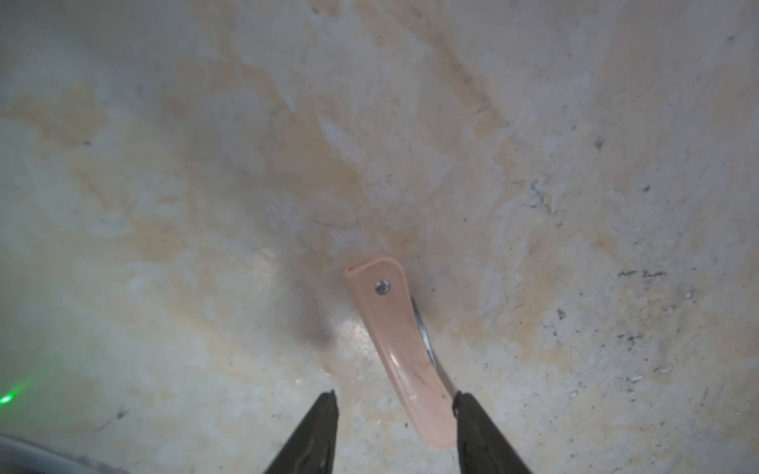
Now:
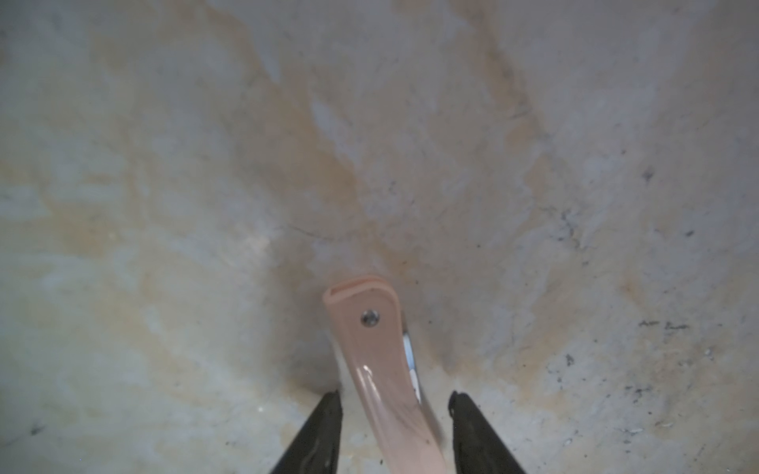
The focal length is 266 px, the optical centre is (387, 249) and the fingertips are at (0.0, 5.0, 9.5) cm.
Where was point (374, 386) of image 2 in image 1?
[392, 353]
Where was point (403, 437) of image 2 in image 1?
[422, 397]
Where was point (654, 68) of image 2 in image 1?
[586, 58]
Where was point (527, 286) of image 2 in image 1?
[512, 250]
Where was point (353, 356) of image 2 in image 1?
[372, 323]
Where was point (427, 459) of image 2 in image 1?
[444, 414]
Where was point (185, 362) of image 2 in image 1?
[236, 343]
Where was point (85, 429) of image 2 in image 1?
[159, 411]
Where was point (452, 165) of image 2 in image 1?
[434, 156]
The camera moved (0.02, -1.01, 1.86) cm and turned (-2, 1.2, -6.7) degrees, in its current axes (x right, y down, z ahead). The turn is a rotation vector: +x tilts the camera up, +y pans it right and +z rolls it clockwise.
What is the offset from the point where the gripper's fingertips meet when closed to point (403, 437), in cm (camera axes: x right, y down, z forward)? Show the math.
In image 1: (422, 397)
Lens distortion: small
With the camera's turn undone = (422, 397) rotated by (2, -1.2, 6.7) degrees = (399, 387)
Parallax in y = 387 - 437 = -50 px
Pixels from centre = 387 - 249 = 138 px
Depth = (focal length × move down - pixels from centre × move ahead) / parallax = (266 × (-1.01) - 138 × 1.86) / (-50) = (-268.66 - 256.68) / (-50) = -525.34 / (-50) = 10.5 cm
Right of the camera ≈ 0.6 cm
Down from the camera ≈ 6.9 cm
Offset = (right, down, depth) - fingertips = (0.6, 6.9, 10.5) - (0.0, 5.0, 9.5) = (0.6, 1.9, 1.0) cm
Is that point where the fingertips would close? no
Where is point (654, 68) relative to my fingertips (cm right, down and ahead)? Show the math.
In image 1: (586, 58)
Lens distortion: small
With the camera's turn undone = (586, 58) rotated by (2, -1.2, 6.7) degrees = (604, 72)
Parallax in x = 604 - 654 = -50 px
Pixels from centre = 604 - 387 = 217 px
Depth = (focal length × move right - pixels from centre × move ahead) / parallax = (266 × 0.02 - 217 × 1.86) / (-50) = (5.32 - 403.62) / (-50) = -398.3 / (-50) = 8.0 cm
Right of the camera ≈ 8.0 cm
Down from the camera ≈ -5.1 cm
Offset = (right, down, depth) - fingertips = (8.0, -5.1, 8.0) - (0.0, 5.0, 9.5) = (8.0, -10.1, -1.5) cm
Is that point where the fingertips would close? no
